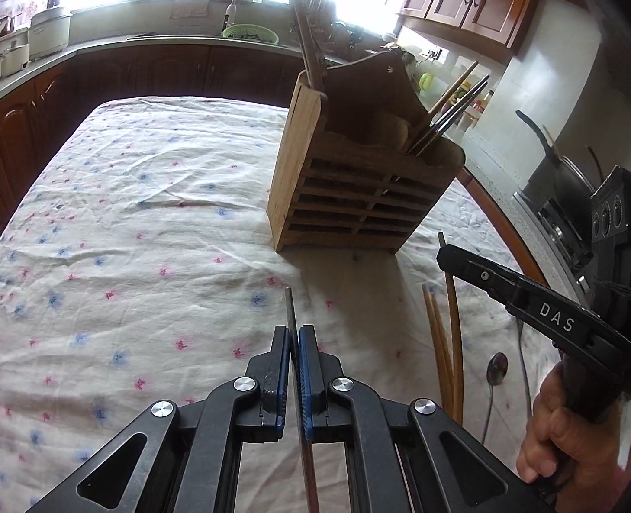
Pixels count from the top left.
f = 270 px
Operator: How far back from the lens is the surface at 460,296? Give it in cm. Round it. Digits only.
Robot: 29
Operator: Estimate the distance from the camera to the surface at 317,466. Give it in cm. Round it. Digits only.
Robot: 13
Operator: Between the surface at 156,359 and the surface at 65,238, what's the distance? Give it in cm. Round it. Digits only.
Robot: 15
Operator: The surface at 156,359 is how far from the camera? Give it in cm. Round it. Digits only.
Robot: 14
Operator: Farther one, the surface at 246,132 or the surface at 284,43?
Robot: surface at 284,43
